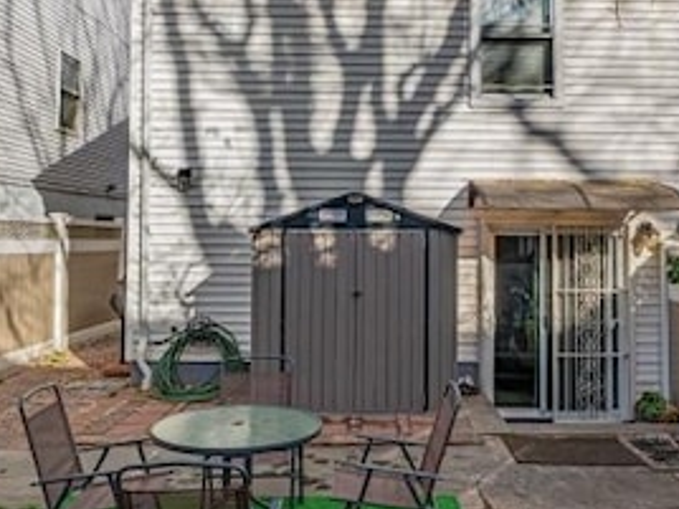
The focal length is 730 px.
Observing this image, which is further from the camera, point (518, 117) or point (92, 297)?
point (92, 297)

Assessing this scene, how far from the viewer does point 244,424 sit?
4227mm

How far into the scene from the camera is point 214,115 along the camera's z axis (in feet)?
27.3

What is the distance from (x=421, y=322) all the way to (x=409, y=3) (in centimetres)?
369

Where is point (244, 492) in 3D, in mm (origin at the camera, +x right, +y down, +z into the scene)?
(-330, 846, 2722)

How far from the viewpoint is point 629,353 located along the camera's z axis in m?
8.11

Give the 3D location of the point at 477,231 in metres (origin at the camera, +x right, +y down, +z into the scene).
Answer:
(1.57, -0.27, 8.15)

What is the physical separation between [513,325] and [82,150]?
8.89 m

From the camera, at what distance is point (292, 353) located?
7227 millimetres

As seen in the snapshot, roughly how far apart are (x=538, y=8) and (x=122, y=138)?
9.83 m

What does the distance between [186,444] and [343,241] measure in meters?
3.65

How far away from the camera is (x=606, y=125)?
319 inches

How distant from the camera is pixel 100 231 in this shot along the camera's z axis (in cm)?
1282

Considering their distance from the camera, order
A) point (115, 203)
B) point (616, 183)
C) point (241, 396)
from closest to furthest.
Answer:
point (241, 396), point (616, 183), point (115, 203)

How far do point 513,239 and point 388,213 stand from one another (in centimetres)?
167

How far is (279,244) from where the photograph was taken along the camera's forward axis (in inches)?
285

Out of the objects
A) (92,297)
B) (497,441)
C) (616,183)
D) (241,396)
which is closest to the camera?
(241,396)

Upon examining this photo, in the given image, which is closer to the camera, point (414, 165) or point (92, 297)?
point (414, 165)

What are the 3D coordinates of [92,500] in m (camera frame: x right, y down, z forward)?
(-1.24, 1.24, 3.93)

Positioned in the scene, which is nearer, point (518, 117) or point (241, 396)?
point (241, 396)

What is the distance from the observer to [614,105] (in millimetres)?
8099

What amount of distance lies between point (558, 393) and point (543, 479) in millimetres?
2911

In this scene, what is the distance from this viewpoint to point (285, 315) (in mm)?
7249
